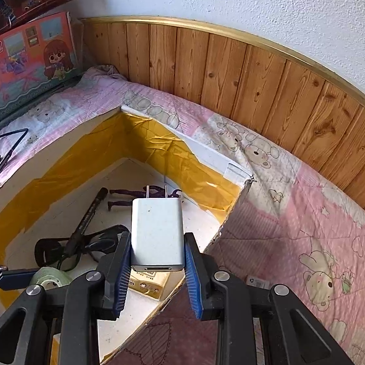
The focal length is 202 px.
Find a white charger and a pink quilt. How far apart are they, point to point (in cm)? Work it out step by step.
White charger: pixel (157, 236), depth ≈ 11.1 cm
Pink quilt: pixel (321, 226), depth ≈ 29.1 cm
Offset across the image ≈ 32.5 cm
Depth offset = 29.1 - 11.1 = 18.0 cm
Distance = sqrt(offset across the image^2 + depth offset^2) = sqrt(32.5^2 + 18.0^2) = 37.2 cm
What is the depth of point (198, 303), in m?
0.07
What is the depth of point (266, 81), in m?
0.35
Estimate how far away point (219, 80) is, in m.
0.42
